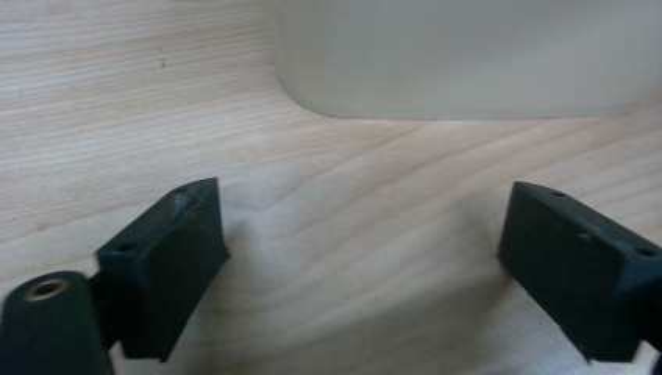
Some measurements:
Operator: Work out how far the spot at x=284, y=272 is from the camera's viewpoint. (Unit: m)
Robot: 0.099
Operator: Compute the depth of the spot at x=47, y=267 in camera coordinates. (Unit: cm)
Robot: 10.1
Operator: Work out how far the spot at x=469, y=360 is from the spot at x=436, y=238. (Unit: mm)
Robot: 34
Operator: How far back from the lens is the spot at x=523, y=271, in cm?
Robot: 8.1
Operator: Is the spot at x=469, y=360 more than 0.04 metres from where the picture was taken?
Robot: Yes.
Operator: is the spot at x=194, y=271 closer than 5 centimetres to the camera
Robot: No.
